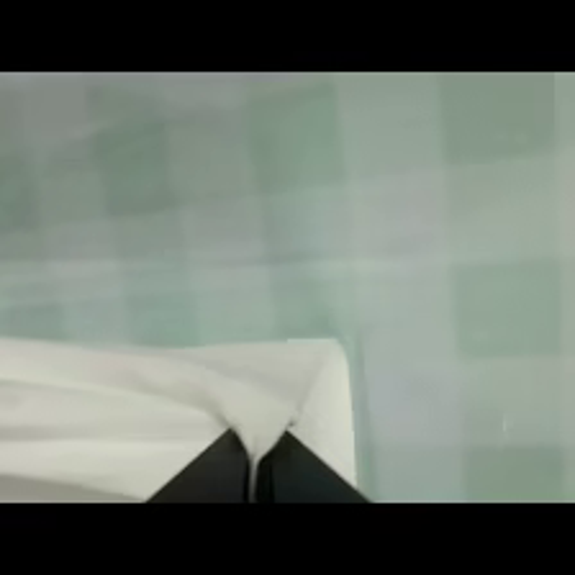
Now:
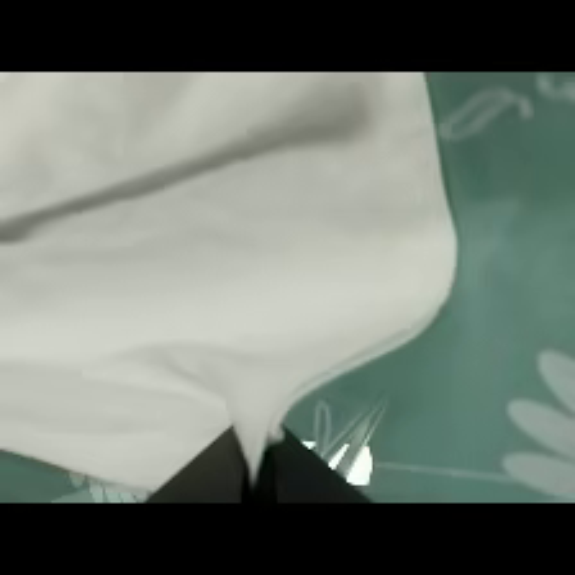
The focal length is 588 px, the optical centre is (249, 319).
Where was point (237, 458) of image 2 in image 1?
on the gripper
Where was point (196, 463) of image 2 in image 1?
on the gripper
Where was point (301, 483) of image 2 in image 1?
on the gripper
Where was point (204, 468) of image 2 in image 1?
on the gripper
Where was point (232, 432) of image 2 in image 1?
on the gripper
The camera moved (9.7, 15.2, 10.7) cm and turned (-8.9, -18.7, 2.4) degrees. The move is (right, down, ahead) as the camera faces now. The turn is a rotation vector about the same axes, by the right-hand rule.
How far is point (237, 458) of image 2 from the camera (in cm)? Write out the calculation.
Match in image 1: it moves with the camera, so can't triangulate
Estimated depth: about 15.8 cm
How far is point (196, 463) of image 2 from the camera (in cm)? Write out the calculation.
Match in image 1: it moves with the camera, so can't triangulate
Estimated depth: about 15.3 cm
